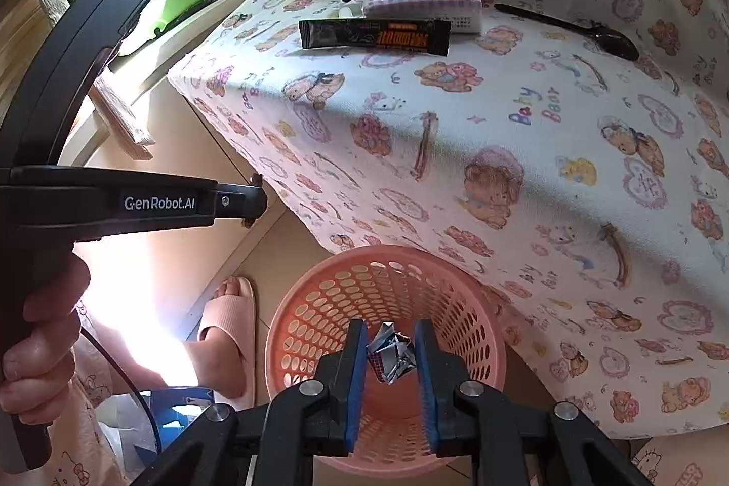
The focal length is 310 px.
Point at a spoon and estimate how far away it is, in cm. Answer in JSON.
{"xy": [576, 29], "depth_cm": 15.8}
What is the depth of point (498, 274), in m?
0.215
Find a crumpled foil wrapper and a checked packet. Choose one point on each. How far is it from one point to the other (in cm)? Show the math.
Crumpled foil wrapper: pixel (392, 356), depth ~ 12.0 cm
Checked packet: pixel (423, 0), depth ~ 14.1 cm
Difference in the image plane ~ 19.2 cm
Depth difference = 14.1 - 12.0 = 2.1 cm
Distance = sqrt(difference in the image plane**2 + depth difference**2) = sqrt(19.2**2 + 2.1**2) = 19.3 cm
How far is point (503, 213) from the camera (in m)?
0.126
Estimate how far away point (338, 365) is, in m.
0.087
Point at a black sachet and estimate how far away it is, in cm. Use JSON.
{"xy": [375, 37], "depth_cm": 15.4}
